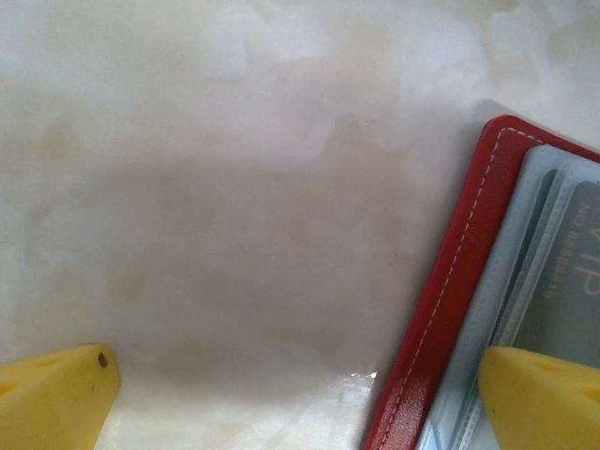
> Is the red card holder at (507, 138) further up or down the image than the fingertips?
up
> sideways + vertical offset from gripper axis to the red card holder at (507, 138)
right 5.2 cm, then up 5.2 cm
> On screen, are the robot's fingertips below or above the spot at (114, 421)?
above
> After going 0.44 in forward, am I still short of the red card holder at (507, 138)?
yes
